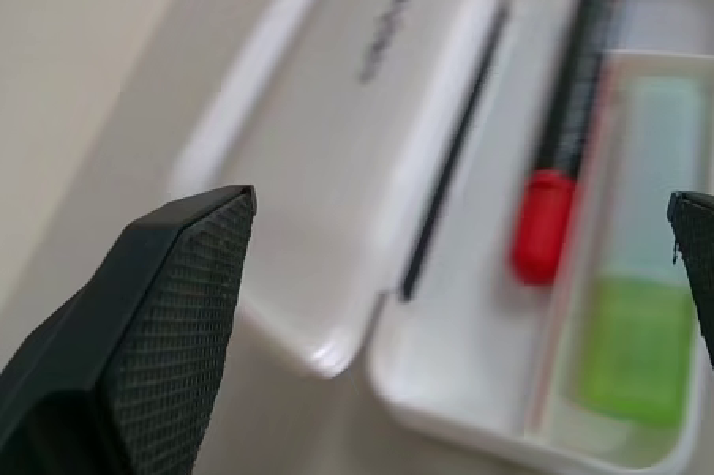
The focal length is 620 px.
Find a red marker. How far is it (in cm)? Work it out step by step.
Location: (566, 134)
Edge pixels: (543, 126), (588, 136)
Size in pixels = sqrt((588 - 543)**2 + (136 - 126)**2) = 46 px
Real size ~ 1.6 cm
Depth = focal length * real size / size in pixels = 620 * 1.6 / 46 = 21.6 cm
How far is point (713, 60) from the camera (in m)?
0.22
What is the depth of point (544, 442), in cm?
16.2
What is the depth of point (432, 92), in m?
0.24
